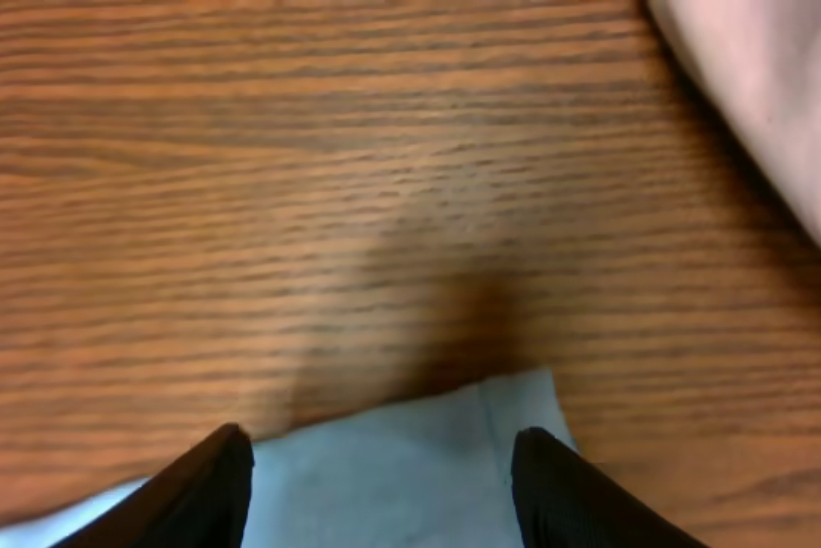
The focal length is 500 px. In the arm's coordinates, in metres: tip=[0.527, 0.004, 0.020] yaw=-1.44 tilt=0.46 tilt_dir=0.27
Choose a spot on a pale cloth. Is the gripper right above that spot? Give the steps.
Pale cloth: pixel (774, 54)
Spot straight below the gripper: (387, 418)
Gap right in the image ≈ 0.073 m
Gap up in the image ≈ 0.076 m
Image right, in the arm's axes = (cos(yaw), sin(yaw)) = (cos(-1.44), sin(-1.44)) = (0.130, -0.991)
Image up, in the arm's axes = (-sin(yaw), cos(yaw)) = (0.991, 0.130)
Move = gap right × image right + gap up × image up = 0.073 × (0.130, -0.991) + 0.076 × (0.991, 0.130) = (0.085, -0.062) m
Goal = tip + move = (0.527, 0.004) + (0.085, -0.062) = (0.612, -0.058) m
Length of the move = √(0.085² + (-0.062)²) = 0.105 m
Lined up (within 0.02 m)? 0.105 ≥ 0.02, so no
